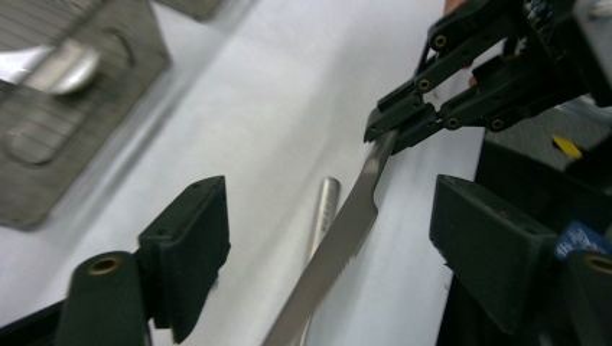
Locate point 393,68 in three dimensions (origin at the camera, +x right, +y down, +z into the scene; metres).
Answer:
(0.074, -0.086, 0.258)

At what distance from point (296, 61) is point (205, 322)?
196 millimetres

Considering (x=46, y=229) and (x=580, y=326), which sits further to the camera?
(x=46, y=229)

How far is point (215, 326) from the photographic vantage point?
0.576 ft

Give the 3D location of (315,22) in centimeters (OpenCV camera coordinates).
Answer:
(0.9, -12.9, 26.7)

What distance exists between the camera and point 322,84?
24.5 cm

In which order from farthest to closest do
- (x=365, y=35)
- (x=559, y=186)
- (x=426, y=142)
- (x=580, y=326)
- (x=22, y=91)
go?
(x=559, y=186), (x=365, y=35), (x=426, y=142), (x=22, y=91), (x=580, y=326)

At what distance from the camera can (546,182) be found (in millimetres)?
332

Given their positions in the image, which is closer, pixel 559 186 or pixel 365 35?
pixel 365 35

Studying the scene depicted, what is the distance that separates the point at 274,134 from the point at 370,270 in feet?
0.37

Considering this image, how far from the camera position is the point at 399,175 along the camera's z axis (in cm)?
22.3

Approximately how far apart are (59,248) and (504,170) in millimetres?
395

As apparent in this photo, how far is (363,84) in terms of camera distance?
0.25 meters

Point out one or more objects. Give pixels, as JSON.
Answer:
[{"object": "serrated stainless-steel table knife", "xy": [339, 241]}]

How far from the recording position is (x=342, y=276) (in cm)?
19.3

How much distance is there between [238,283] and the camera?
0.18m

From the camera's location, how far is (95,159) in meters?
0.20

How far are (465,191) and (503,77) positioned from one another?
104 millimetres
